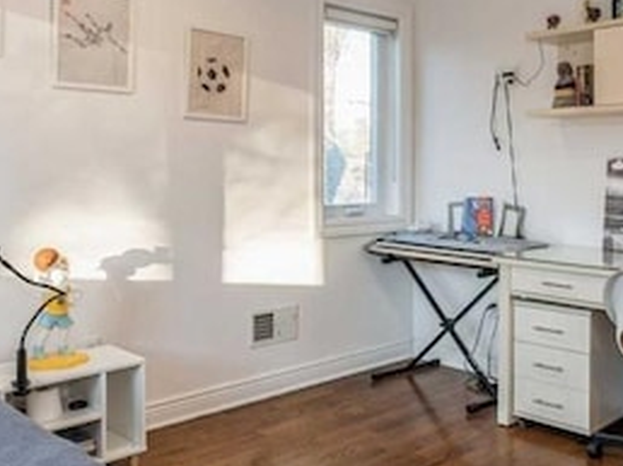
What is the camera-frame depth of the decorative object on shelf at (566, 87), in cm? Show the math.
Edges: (567, 61), (564, 107)
Actual size across the view ~ 23.2 cm
Size in the image = sqrt((567 - 564)**2 + (107 - 61)**2) = 46 px
Focal length ~ 720 px
Distance from the camera = focal length * actual size / size in the image = 720 * 23.2 / 46 = 363.1 cm
